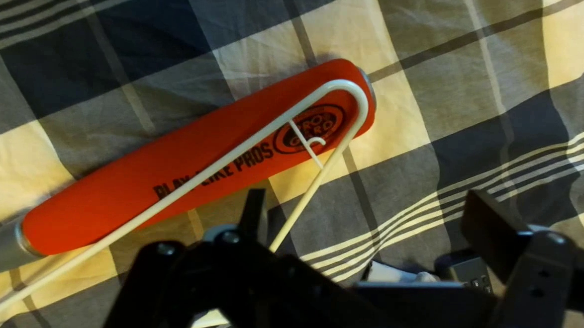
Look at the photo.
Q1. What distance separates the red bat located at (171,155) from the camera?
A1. About 28.2 cm.

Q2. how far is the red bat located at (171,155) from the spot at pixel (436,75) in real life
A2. Somewhere around 25.0 cm.

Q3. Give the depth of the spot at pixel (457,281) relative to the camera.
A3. It's roughly 38.2 cm from the lens.

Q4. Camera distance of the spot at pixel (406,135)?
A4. 34.7 cm or so.

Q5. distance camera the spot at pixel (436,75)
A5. Roughly 34.5 cm.

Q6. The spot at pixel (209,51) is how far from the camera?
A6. Estimated at 31.8 cm.

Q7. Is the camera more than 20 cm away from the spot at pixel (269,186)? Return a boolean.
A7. true

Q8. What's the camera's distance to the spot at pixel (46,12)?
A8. It's 30.1 cm away.

